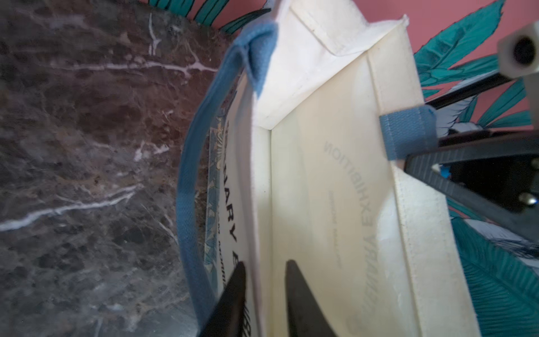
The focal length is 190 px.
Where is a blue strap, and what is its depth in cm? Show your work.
Position in the image: (408, 127)
Endpoints: (405, 110), (415, 152)
Span in the image = √((415 - 405)² + (152 - 110)²) = 43 px
Real span ≈ 3.2 cm
Depth = focal length × real span / span in the image = 190 × 3.2 / 43 = 14.1 cm
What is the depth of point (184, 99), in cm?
30.2
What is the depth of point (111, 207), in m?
0.233
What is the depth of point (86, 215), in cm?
22.1
